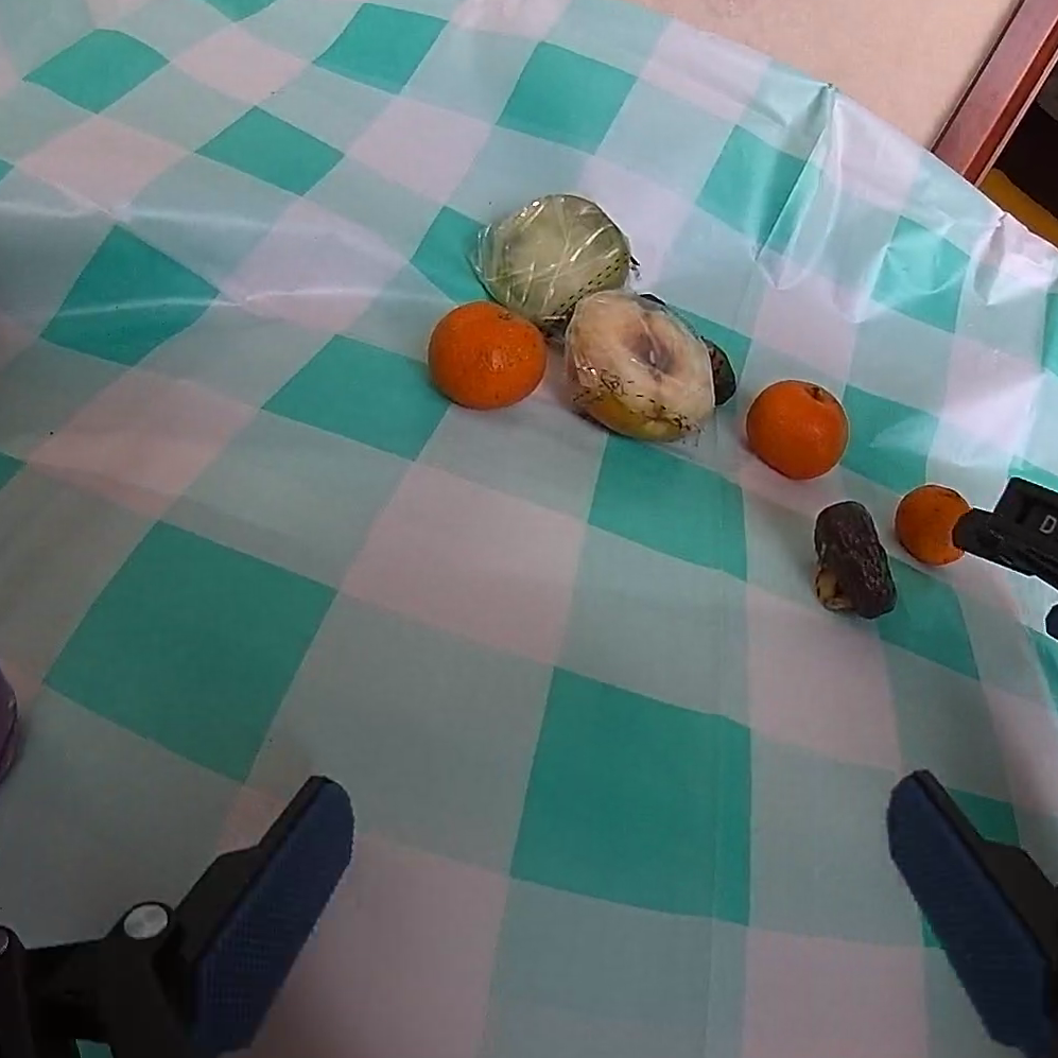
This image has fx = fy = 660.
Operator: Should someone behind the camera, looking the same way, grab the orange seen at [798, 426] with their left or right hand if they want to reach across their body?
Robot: Left
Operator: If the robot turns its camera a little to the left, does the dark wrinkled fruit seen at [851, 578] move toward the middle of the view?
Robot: No
